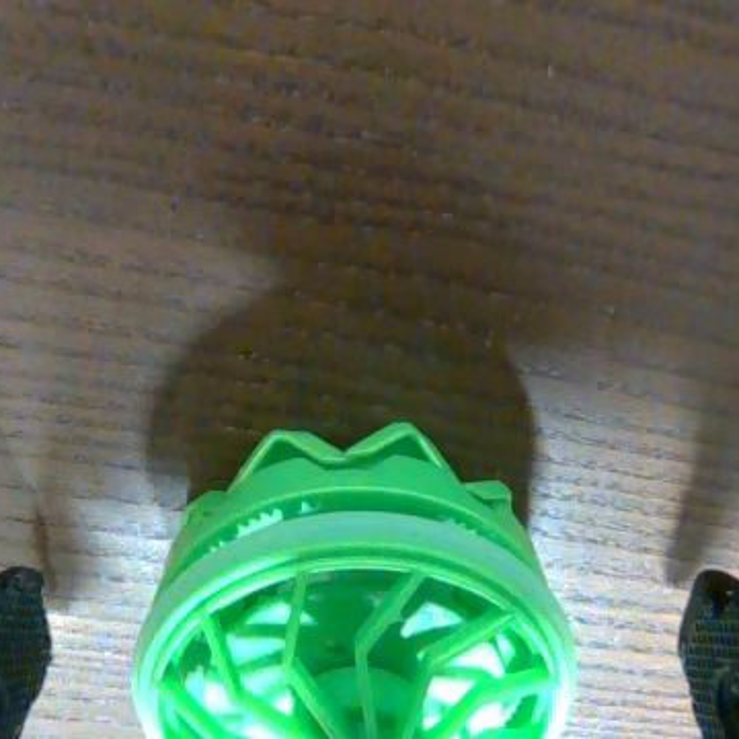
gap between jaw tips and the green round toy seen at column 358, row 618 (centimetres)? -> 2.7 centimetres
